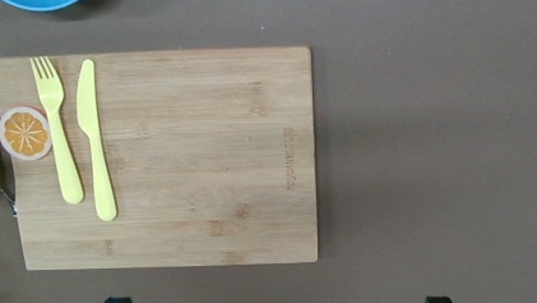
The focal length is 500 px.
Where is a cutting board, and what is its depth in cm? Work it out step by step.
Pixel: (207, 128)
Endpoints: (13, 163), (314, 154)
Span in pixels = √((314 - 13)² + (163 - 154)²) = 301 px
True span ≈ 32.5 cm
Depth = focal length · true span / span in pixels = 500 · 32.5 / 301 = 54.0 cm
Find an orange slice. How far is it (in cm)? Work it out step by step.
Pixel: (24, 139)
Endpoints: (18, 106), (28, 160)
Span in pixels = √((28 - 18)² + (160 - 106)²) = 55 px
True span ≈ 5.8 cm
Depth = focal length · true span / span in pixels = 500 · 5.8 / 55 = 52.7 cm
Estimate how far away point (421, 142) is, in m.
0.540
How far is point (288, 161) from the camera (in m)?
0.531
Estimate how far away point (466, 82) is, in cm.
52.7
